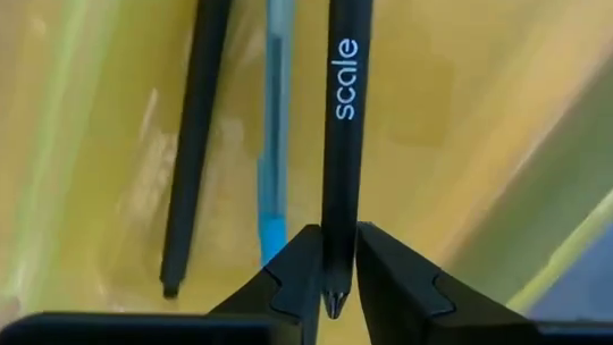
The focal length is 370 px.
Q1. Guess how far the point at (101, 30) is from the lens. Measure in cm. Roughly is fine. Use a full sentence.
A1. Measured from the camera, the point at (101, 30) is 11 cm away.

Q2. From where this photo was taken, how far away is the blue pen at (276, 137)? Measure in cm. Roughly is fine. Use a full sentence.
A2. The camera sees the blue pen at (276, 137) at a depth of 13 cm.

Q3. need distance the point at (221, 280) to the blue pen at (276, 137)
Measure in cm. Roughly is fine. Use a full sentence.
A3. In the real scene, the point at (221, 280) and the blue pen at (276, 137) are separated by 7 cm, point to point.

Q4. The black pen at (339, 115) is how far from the camera? Measure in cm. Roughly is fine. Use a full sentence.
A4. From the viewpoint of this photo, the black pen at (339, 115) is 9 cm away.

Q5. Along the viewing direction, how far away is the point at (3, 72)? Measure in cm. Roughly is fine. Use a full sentence.
A5. In this image, the depth of the point at (3, 72) is roughly 11 cm.

Q6. Using depth, how far is the point at (308, 153) from the black pen at (339, 115)? Measure in cm. Roughly is fine. Use a full sentence.
A6. A straight line from the point at (308, 153) to the black pen at (339, 115) would be 5 cm long.

Q7. How far into the scene is the point at (308, 153), counting from the camera? Measure in cm. Roughly is fine. Use a full sentence.
A7. The point at (308, 153) has a depth from the camera of 14 cm.

